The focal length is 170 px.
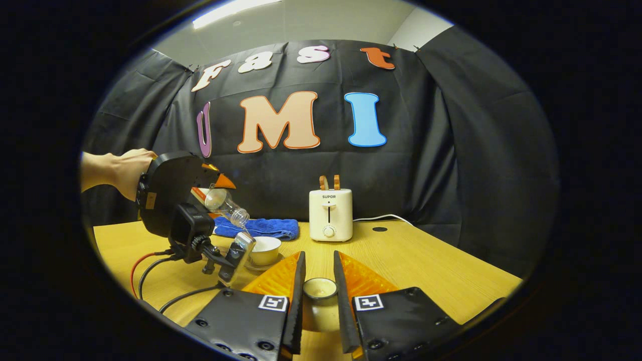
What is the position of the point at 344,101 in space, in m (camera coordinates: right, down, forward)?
(0.106, -0.437, 0.645)

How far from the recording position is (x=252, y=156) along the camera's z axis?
2.212 feet

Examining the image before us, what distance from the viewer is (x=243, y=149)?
0.67 metres

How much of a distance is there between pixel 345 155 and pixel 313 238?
1.306 feet

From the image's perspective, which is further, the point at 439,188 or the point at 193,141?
the point at 193,141

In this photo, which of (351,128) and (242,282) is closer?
(242,282)

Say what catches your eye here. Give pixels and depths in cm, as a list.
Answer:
- teacup lid (320,296): 8.0 cm

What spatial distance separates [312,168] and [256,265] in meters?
0.50

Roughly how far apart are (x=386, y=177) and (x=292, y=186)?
406mm

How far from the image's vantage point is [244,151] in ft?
2.19

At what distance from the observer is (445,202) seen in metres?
0.56

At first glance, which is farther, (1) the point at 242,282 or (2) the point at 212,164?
(2) the point at 212,164

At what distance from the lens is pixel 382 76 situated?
2.051ft

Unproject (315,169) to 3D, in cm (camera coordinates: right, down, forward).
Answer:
(-2.4, -7.4, 67.2)

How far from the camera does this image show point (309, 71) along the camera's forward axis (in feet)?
2.15

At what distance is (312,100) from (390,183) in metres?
0.55

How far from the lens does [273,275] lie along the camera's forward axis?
3.52 inches

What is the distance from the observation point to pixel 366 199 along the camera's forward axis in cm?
65.7
